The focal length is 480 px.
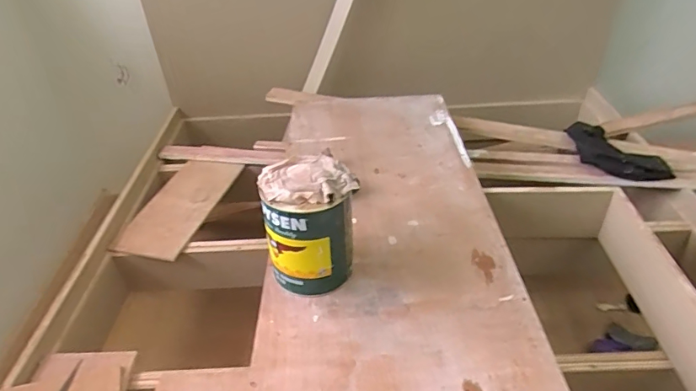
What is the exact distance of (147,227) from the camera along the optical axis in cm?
135.7

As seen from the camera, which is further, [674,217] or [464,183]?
[674,217]

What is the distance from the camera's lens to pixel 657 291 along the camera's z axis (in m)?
0.961

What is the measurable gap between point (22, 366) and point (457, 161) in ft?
3.649

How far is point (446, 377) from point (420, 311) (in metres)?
0.139

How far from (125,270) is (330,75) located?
95.9 cm

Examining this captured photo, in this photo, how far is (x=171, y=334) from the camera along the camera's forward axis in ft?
4.591

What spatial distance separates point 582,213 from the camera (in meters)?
1.233

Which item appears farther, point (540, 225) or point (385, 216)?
point (540, 225)

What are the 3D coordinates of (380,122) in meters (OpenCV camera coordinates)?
(0.100, -0.225, 1.486)

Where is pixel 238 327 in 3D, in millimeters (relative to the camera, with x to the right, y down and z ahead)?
(-321, 388, 1416)

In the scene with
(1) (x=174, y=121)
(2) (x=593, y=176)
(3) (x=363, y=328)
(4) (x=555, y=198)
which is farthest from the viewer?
(1) (x=174, y=121)

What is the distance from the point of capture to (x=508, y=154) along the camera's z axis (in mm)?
1489

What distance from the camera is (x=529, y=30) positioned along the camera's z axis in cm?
193.7

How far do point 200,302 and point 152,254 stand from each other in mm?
222

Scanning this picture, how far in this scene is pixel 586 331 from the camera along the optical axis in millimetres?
1486

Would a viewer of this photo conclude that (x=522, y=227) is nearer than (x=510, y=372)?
No

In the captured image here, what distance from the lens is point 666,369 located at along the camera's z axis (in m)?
0.961

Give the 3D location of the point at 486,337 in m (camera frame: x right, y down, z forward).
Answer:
(0.236, 0.242, 0.820)

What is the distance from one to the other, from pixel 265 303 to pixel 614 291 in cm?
124.0

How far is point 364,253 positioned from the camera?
1003mm

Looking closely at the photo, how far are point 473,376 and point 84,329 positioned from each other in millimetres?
1098

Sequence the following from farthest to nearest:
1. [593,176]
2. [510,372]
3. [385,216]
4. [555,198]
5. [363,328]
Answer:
1. [593,176]
2. [555,198]
3. [385,216]
4. [363,328]
5. [510,372]
